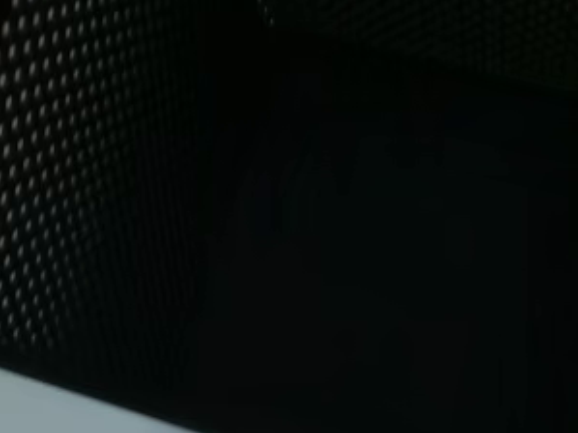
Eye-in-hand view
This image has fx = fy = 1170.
Camera distance of point column 184, row 211, in cm? -> 19.7 centimetres
How far away does point column 569, row 389 sit from the point where this was shot, in cm? -> 20.2 centimetres
Estimate depth: point column 8, row 60. Answer in cm. -> 12.6 centimetres
Depth-wise, which is further back, point column 345, row 20 or point column 144, row 84? -> Point column 345, row 20
From the camera's point of view, is point column 430, row 51 more than 40 centimetres away? -> No
